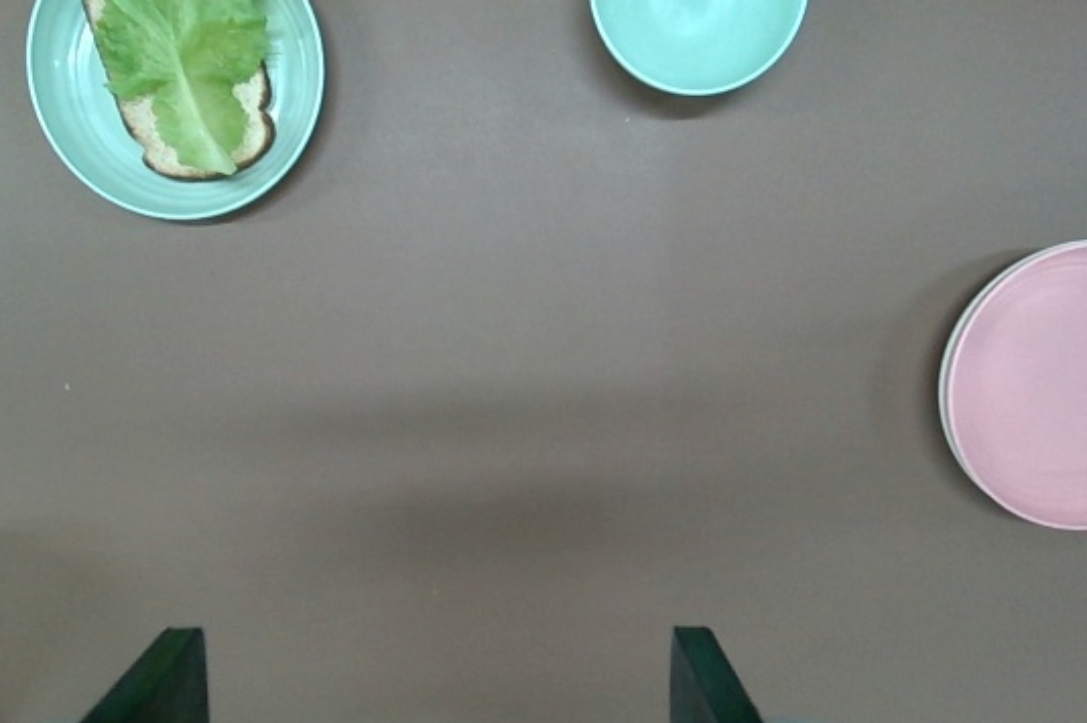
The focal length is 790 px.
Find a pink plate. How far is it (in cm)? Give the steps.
Location: (1037, 374)
Opposite edges: (1037, 254), (1037, 520)
Apparent size = 520 - 254 = 266 px
Actual size ≈ 18.6 cm
Distance = focal length * actual size / apparent size = 790 * 18.6 / 266 = 55.2 cm
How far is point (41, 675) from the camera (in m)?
0.602
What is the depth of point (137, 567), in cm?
58.9
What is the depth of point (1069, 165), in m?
0.537
